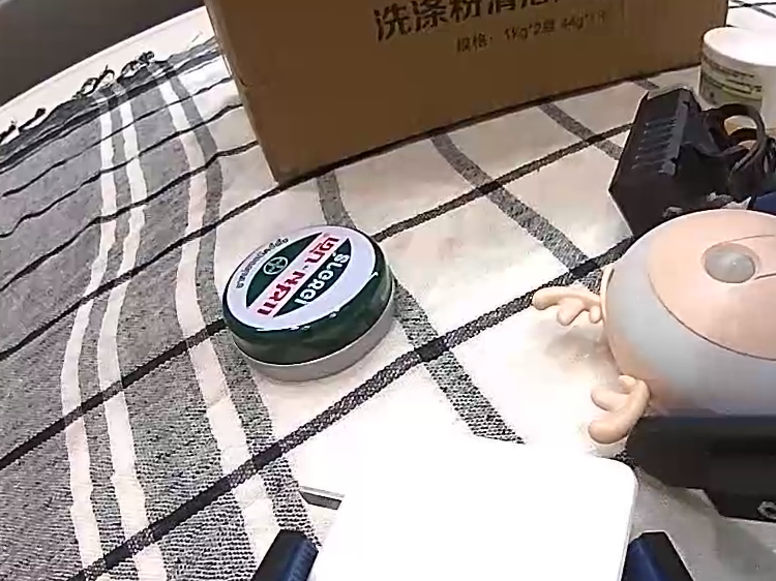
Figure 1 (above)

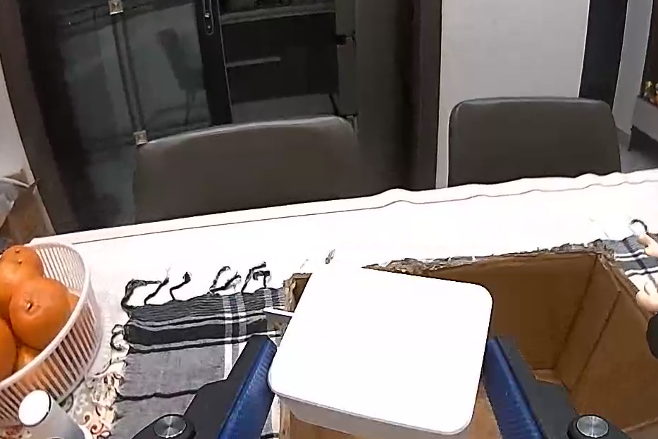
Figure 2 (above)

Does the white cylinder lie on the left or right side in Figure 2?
left

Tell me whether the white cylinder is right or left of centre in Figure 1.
right

